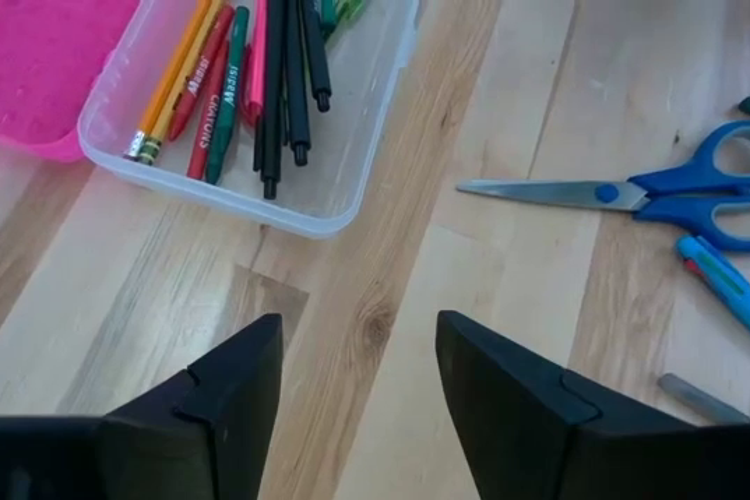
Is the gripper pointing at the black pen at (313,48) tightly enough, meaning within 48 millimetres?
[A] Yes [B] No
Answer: [B] No
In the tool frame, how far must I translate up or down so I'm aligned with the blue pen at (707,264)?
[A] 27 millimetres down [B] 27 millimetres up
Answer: [A] 27 millimetres down
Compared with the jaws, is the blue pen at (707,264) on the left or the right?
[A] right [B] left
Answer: [A] right
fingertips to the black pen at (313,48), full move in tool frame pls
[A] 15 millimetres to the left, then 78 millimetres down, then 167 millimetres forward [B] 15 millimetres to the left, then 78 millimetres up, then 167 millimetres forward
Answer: [B] 15 millimetres to the left, then 78 millimetres up, then 167 millimetres forward
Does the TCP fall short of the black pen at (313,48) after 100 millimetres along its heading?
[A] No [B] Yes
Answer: [B] Yes
